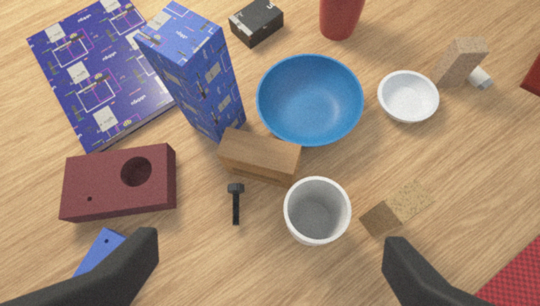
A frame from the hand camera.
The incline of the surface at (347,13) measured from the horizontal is 88 deg.
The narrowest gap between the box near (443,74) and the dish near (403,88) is 1cm.
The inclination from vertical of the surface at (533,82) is 90 deg.
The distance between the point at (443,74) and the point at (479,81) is 5cm.
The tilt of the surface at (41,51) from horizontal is 0 deg.
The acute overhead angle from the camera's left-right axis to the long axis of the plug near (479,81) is 59 deg.
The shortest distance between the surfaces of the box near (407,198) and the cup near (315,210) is 2cm.
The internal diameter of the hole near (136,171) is 4cm.
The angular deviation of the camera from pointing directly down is 22 deg.
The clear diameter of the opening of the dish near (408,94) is 6cm.
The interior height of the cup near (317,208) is 7cm.
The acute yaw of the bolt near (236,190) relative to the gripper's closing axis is 86 deg.
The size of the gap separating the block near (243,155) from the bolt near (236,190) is 1cm.
